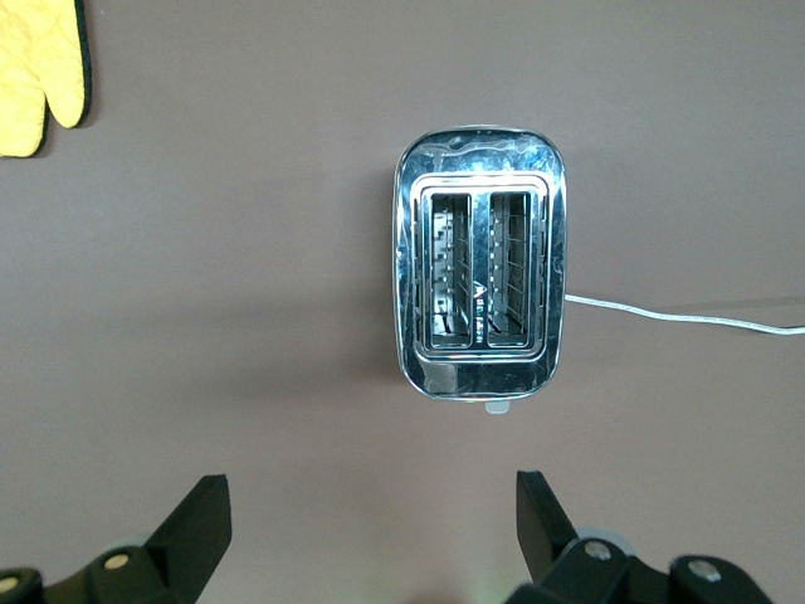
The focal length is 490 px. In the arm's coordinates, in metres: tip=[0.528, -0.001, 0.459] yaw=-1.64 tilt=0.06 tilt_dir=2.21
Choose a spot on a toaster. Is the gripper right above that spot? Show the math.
Toaster: at (481, 263)
Going straight down, the gripper lands at: (404, 320)
Offset right in the image ≈ 0.070 m
Offset up in the image ≈ 0.052 m
Image right, in the arm's axes = (cos(yaw), sin(yaw)) = (cos(-1.64), sin(-1.64)) = (-0.069, -0.998)
Image up, in the arm's axes = (-sin(yaw), cos(yaw)) = (0.998, -0.069)
Move = offset right · image right + offset up · image up = 0.070 · (-0.069, -0.998) + 0.052 · (0.998, -0.069) = (0.047, -0.073) m
Goal = tip + move = (0.528, -0.001) + (0.047, -0.073) = (0.575, -0.074) m
Length of the move = √(0.047² + (-0.073)²) = 0.087 m
Lined up (within 0.02 m)? 0.087 ≥ 0.02, so no
